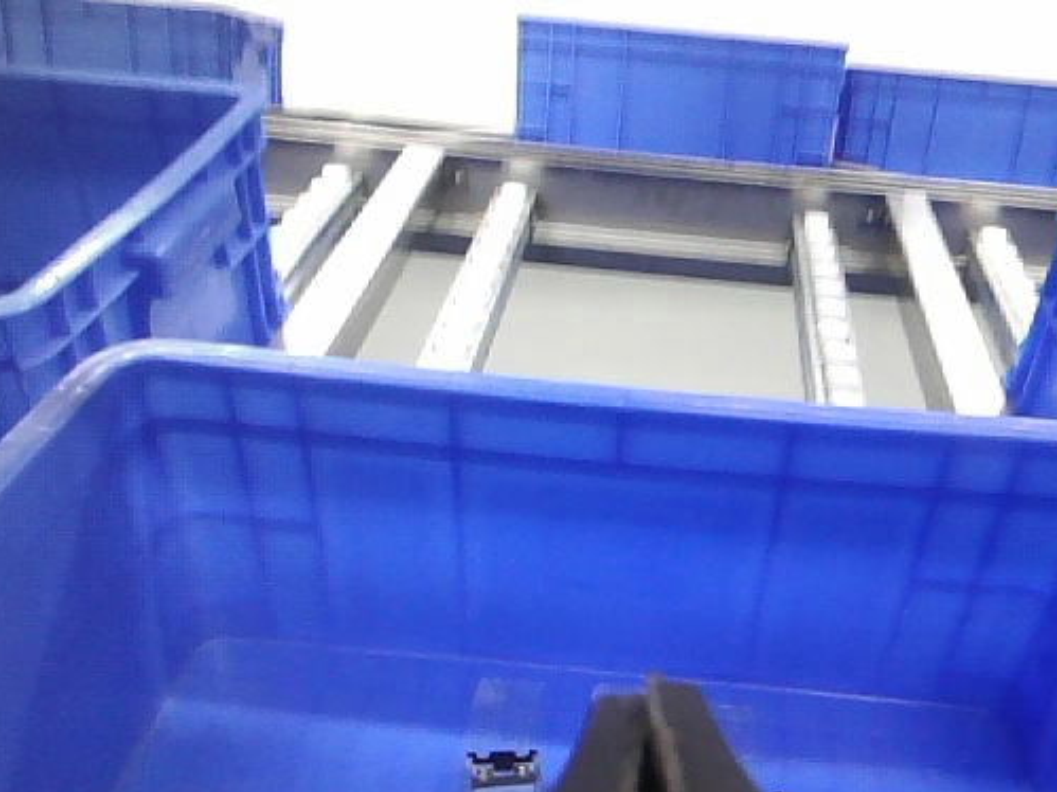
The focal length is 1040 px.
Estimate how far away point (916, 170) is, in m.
1.748
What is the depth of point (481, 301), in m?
0.865
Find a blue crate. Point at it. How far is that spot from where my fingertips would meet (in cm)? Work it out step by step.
Where the fingertips would meet: at (653, 770), depth ≈ 11.7 cm
Blue crate: at (625, 90), depth ≈ 141.3 cm
Ahead = object depth - fingertip depth = 141.3 - 11.7 = 129.6 cm
Right of the fingertips ≈ -0.3 cm
Down from the fingertips ≈ -56.4 cm
Total distance = √(ahead² + right² + down²) = √(129.6² + (-0.3)² + (-56.4)²) = 141.3 cm
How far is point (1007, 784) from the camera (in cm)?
48.0
